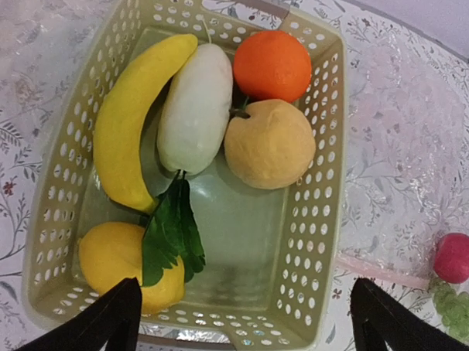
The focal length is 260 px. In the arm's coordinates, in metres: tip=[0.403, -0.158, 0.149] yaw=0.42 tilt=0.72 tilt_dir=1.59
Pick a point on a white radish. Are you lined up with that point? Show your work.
White radish: pixel (195, 114)
Going straight down, the gripper lands at: (200, 256)
Offset right in the picture ≈ -0.009 m
Offset up in the picture ≈ 0.108 m
Picture right, in the arm's axes = (cos(yaw), sin(yaw)) = (cos(0.42), sin(0.42)) = (0.913, 0.408)
Picture up, in the arm's axes = (-sin(yaw), cos(yaw)) = (-0.408, 0.913)
Move = offset right · picture right + offset up · picture up = -0.009 · (0.913, 0.408) + 0.108 · (-0.408, 0.913) = (-0.052, 0.095) m
Goal = tip + move = (0.403, -0.158) + (-0.052, 0.095) = (0.351, -0.063) m
Distance to move = √((-0.052)² + 0.095²) = 0.108 m
Lined up (within 0.02 m)? 0.108 ≥ 0.02, so no
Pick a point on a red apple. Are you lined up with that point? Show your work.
Red apple: pixel (457, 257)
Going straight down, the gripper lands at: (200, 256)
Offset right in the picture ≈ 0.353 m
Offset up in the picture ≈ -0.046 m
Picture right, in the arm's axes = (cos(yaw), sin(yaw)) = (cos(0.42), sin(0.42)) = (0.913, 0.408)
Picture up, in the arm's axes = (-sin(yaw), cos(yaw)) = (-0.408, 0.913)
Move = offset right · picture right + offset up · picture up = 0.353 · (0.913, 0.408) + (-0.046) · (-0.408, 0.913) = (0.341, 0.102) m
Goal = tip + move = (0.403, -0.158) + (0.341, 0.102) = (0.744, -0.056) m
Distance to move = √(0.341² + 0.102²) = 0.356 m
Lined up (within 0.02 m)? 0.356 ≥ 0.02, so no
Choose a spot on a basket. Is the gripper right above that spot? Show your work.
Basket: pixel (260, 292)
Going straight down, the gripper lands at: (200, 256)
Offset right in the picture ≈ 0.065 m
Offset up in the picture ≈ -0.044 m
Picture right, in the arm's axes = (cos(yaw), sin(yaw)) = (cos(0.42), sin(0.42)) = (0.913, 0.408)
Picture up, in the arm's axes = (-sin(yaw), cos(yaw)) = (-0.408, 0.913)
Move = offset right · picture right + offset up · picture up = 0.065 · (0.913, 0.408) + (-0.044) · (-0.408, 0.913) = (0.077, -0.014) m
Goal = tip + move = (0.403, -0.158) + (0.077, -0.014) = (0.480, -0.172) m
Distance to move = √(0.077² + (-0.014)²) = 0.078 m
Lined up (within 0.02 m)? 0.078 ≥ 0.02, so no
